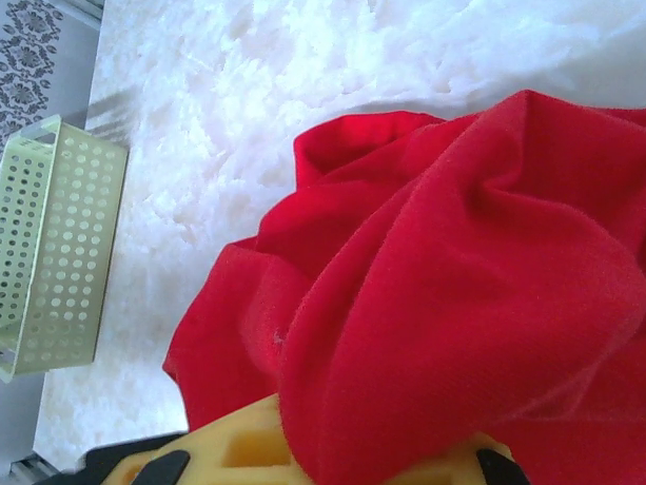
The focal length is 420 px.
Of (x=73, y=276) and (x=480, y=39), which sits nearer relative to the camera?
(x=480, y=39)

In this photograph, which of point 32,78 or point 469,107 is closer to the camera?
point 469,107

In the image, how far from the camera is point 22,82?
0.625 meters

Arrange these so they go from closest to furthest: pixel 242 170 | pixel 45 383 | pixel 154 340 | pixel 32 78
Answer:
pixel 242 170 → pixel 154 340 → pixel 45 383 → pixel 32 78

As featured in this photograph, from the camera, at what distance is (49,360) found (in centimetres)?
44.8

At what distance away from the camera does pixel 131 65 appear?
1.824 ft

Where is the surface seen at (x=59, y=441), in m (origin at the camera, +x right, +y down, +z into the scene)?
(-0.331, 0.250, 0.511)

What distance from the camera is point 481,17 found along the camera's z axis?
0.256 m

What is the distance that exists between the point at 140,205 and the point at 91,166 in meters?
0.074

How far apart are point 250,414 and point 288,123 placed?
0.303m

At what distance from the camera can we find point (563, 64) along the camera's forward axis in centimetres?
22.3

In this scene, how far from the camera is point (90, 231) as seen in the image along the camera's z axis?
1.578 ft

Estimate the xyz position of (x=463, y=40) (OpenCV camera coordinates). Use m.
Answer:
(0.088, -0.127, 0.261)

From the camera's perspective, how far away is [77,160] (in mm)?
467

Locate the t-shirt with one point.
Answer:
(458,254)

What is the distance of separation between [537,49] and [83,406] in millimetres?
570

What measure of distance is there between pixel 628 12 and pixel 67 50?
2.510 feet

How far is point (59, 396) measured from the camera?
0.532 meters
